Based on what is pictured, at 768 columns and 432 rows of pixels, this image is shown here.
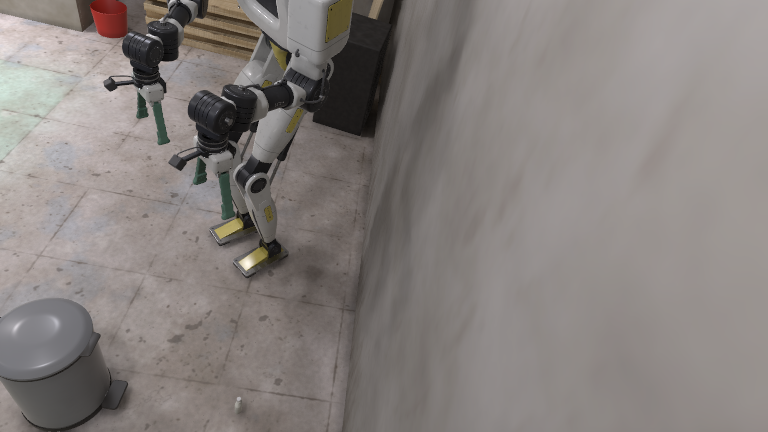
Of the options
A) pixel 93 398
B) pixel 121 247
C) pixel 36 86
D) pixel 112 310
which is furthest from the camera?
pixel 36 86

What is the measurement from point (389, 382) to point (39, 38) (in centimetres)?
304.7

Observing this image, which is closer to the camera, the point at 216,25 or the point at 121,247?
the point at 121,247

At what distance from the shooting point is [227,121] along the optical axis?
1013 millimetres

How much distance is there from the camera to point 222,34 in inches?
122.00

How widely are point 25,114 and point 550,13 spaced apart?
2.690 m

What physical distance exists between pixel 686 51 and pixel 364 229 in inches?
81.75

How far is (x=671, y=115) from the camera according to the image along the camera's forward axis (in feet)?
1.081

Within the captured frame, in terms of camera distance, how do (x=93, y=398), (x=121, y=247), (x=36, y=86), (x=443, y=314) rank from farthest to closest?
(x=36, y=86) > (x=121, y=247) > (x=93, y=398) > (x=443, y=314)

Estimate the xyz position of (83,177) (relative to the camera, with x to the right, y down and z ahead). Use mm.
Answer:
(-1363, -175, 2208)

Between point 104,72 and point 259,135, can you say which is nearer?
point 259,135

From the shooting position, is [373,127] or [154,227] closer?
[154,227]

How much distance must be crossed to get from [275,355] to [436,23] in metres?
1.289

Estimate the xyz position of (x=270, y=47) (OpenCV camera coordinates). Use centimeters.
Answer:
(-38.1, -56.6, 163.5)

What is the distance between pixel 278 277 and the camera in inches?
81.70

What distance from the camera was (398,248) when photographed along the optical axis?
129.9 cm

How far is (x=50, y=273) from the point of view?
1.849 m

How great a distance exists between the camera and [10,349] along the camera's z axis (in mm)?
1265

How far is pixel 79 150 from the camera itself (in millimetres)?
2316

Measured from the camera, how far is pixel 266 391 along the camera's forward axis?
5.667ft

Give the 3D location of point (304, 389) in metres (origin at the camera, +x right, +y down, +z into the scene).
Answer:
(-0.288, 0.629, 1.764)

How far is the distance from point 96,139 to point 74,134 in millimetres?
104

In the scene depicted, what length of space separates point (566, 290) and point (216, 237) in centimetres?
191.6
